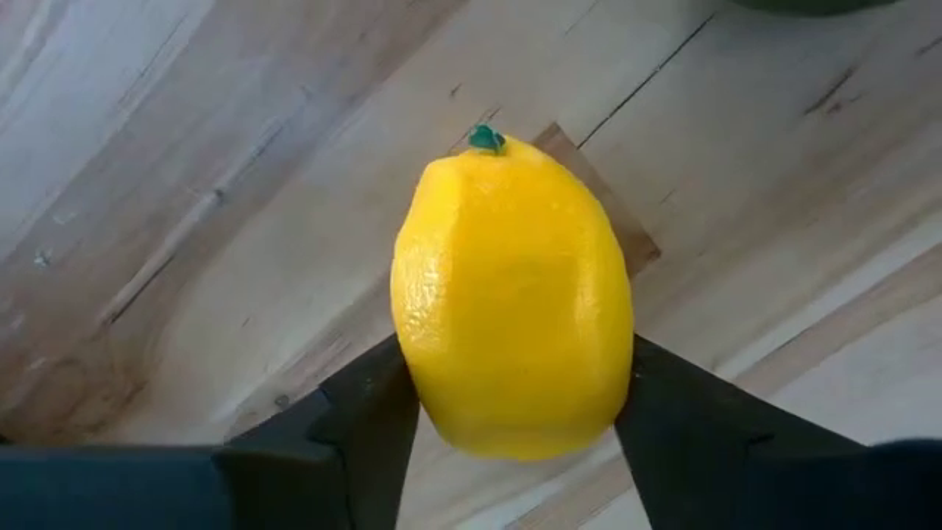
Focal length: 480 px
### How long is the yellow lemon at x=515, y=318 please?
5.8 cm

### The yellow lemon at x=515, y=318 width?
4.1 cm

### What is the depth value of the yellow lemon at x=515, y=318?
7.8 cm

